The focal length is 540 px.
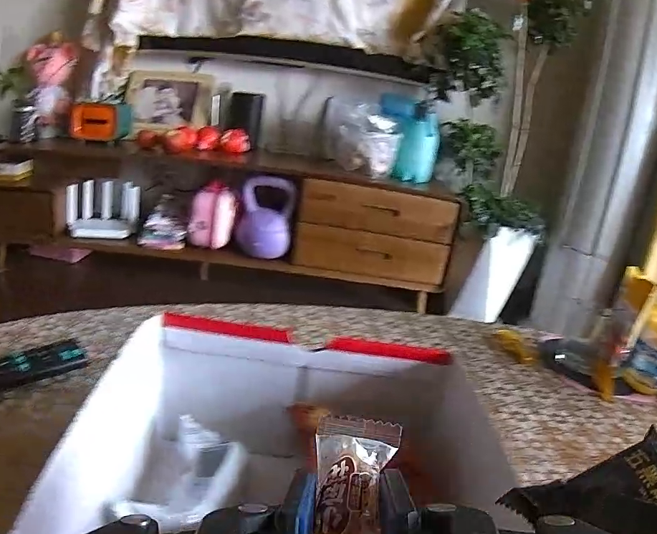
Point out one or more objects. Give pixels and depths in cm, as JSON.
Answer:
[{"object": "red-and-white box", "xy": [238, 372], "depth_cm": 35.7}, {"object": "sideboard", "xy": [374, 228], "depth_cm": 169.1}]

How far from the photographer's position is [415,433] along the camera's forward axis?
0.37m

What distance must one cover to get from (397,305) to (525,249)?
1.579 ft

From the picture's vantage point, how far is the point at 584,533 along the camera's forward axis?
0.08m

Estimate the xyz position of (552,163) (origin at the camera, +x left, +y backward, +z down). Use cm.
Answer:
(-78.2, -178.0, -39.1)

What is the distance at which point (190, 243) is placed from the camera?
5.739 ft

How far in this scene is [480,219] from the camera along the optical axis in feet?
5.47

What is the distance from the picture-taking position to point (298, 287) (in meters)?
1.84

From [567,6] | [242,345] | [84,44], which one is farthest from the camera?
[84,44]

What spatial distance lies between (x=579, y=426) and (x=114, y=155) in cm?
157.6

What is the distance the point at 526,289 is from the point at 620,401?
1371 mm

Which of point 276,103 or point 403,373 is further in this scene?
point 276,103

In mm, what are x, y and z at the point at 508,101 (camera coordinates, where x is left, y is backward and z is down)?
(-604, -1724, -586)

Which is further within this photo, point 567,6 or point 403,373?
point 567,6

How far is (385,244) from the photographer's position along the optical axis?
1.71 metres

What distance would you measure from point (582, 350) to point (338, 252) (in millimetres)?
1144

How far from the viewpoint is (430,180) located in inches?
70.52

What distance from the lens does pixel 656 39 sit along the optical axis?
1.40 meters
